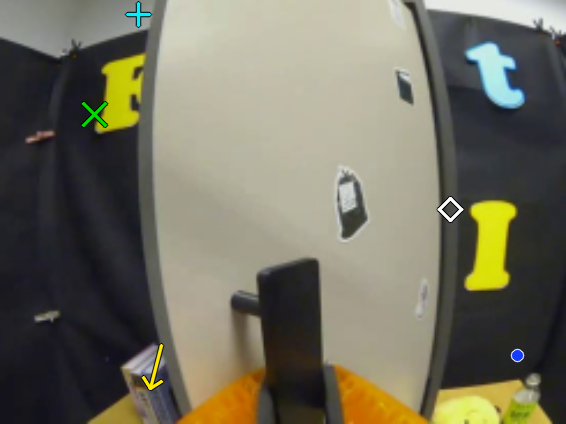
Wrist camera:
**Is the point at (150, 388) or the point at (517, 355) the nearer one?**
the point at (150, 388)

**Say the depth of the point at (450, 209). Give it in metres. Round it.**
0.34 m

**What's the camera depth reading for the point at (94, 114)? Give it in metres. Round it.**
0.90 m

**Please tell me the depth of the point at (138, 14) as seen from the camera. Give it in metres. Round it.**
0.91 m

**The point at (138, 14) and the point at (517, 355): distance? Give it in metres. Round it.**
1.81 m

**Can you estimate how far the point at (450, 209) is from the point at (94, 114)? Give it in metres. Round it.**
1.01 m

